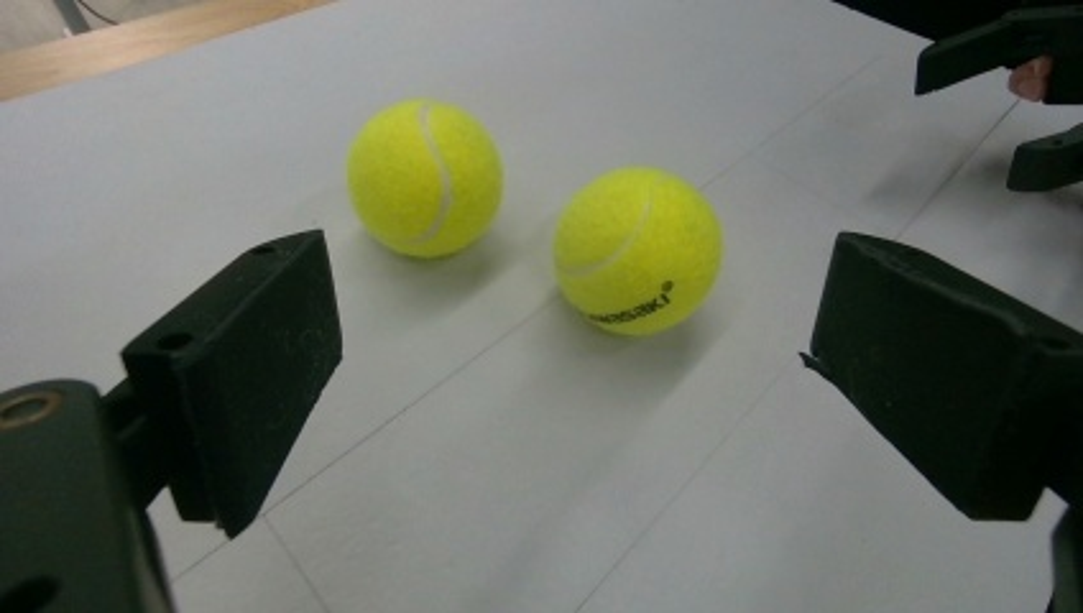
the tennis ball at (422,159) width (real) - 0.061 m
